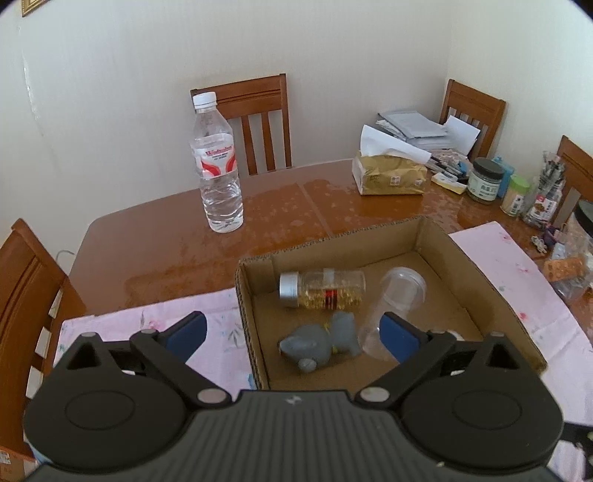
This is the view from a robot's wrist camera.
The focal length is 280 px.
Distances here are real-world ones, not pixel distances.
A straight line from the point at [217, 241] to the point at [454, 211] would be 0.430 m long.
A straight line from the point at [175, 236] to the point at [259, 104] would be 0.786 m long.
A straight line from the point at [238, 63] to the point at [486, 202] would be 0.992 m long.
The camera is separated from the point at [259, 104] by 0.993 m.
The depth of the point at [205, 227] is 0.454 m.
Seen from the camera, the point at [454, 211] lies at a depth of 0.456 m.
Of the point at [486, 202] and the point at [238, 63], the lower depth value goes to the point at [486, 202].
